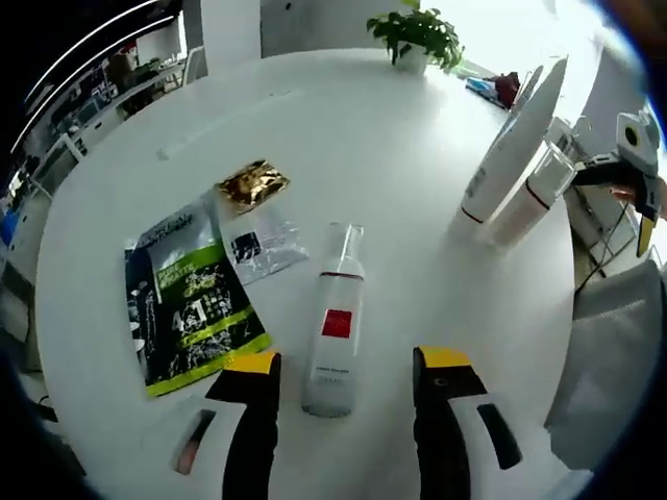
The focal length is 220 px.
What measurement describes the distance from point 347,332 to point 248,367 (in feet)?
0.18

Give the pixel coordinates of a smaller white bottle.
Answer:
(537,193)

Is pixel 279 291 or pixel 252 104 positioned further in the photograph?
pixel 252 104

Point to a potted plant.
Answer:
[417, 31]

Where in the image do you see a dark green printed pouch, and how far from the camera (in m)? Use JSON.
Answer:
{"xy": [188, 307], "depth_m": 0.134}

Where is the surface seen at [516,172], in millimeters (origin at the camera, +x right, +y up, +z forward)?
(123, 53, 108)

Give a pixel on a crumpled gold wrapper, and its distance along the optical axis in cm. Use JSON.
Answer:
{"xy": [250, 184], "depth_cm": 20.3}

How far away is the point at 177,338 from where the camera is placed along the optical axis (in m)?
0.12

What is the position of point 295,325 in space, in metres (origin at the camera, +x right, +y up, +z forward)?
(-0.029, -0.051, 0.140)

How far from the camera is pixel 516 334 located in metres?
0.14

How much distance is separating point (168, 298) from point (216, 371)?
0.07 meters

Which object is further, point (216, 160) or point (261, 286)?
point (216, 160)

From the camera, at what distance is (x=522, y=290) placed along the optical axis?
0.16 meters

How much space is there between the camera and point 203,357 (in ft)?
0.39

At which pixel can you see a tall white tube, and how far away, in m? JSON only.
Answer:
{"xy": [511, 151], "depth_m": 0.100}

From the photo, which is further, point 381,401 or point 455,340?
point 455,340

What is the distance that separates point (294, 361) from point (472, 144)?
40.9 cm

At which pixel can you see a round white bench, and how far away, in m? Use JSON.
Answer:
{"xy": [396, 156], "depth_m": 0.247}

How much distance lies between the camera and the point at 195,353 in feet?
0.39

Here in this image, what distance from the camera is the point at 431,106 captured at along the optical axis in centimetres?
37.8

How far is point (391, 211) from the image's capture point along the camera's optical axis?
7.77 inches

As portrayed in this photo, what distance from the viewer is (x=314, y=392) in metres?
0.10

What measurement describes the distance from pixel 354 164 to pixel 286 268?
0.464ft
